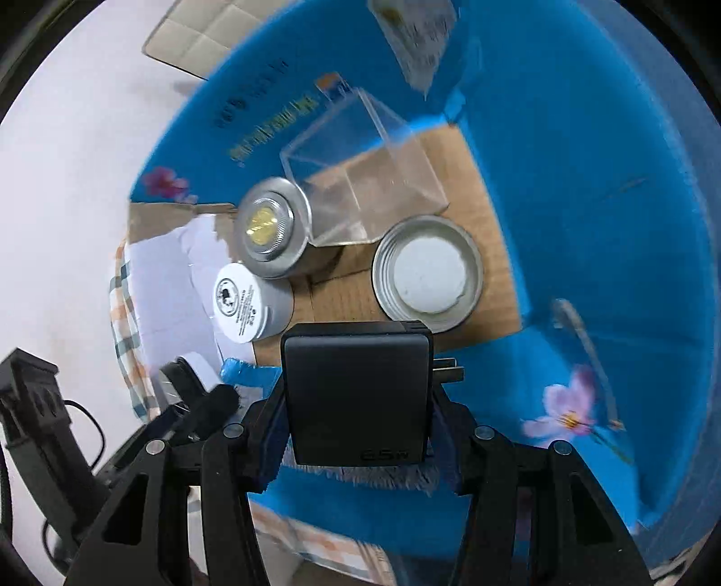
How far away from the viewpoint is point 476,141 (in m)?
0.136

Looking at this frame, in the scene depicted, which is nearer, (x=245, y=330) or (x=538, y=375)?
(x=538, y=375)

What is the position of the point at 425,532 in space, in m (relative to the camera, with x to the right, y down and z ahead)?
(0.030, 0.104, 0.092)

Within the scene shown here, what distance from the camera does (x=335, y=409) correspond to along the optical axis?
9.8 centimetres

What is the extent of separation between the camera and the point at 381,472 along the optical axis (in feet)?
0.436

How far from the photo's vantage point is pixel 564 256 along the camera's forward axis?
0.330 feet

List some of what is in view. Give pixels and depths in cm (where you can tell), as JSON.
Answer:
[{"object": "white jar", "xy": [245, 302], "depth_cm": 20.0}, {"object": "silver tin", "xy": [275, 232], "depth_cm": 15.3}, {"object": "shallow silver lid", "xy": [428, 269], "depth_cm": 16.2}, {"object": "clear plastic cube", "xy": [364, 171]}]

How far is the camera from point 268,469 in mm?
70

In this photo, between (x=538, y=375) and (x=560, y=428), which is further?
(x=538, y=375)

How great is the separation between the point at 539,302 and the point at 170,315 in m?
0.284

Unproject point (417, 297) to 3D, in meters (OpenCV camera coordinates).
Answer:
(0.035, -0.005, 0.168)

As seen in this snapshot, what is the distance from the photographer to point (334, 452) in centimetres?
10.0

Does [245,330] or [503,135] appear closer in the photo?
[503,135]

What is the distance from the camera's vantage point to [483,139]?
0.128 m

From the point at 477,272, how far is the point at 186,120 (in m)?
0.200

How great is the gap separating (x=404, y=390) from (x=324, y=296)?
12.6cm

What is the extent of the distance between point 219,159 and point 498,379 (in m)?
0.236

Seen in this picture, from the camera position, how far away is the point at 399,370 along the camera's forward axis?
0.095m
